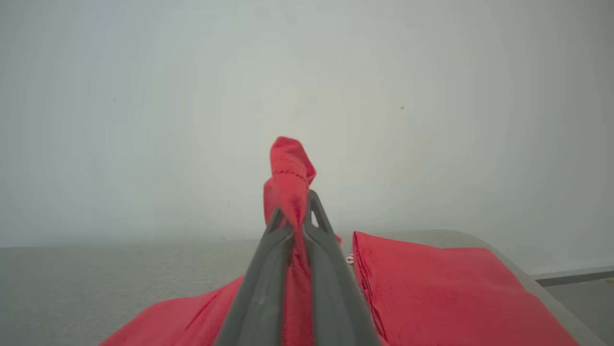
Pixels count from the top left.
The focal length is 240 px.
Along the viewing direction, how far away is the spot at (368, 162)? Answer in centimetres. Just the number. 50.8
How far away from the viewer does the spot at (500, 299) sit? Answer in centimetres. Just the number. 23.7
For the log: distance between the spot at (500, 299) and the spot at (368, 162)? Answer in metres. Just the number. 0.331
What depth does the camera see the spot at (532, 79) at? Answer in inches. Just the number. 17.5
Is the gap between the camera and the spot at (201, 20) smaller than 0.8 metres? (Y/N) Y
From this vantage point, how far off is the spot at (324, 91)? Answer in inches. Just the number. 17.8
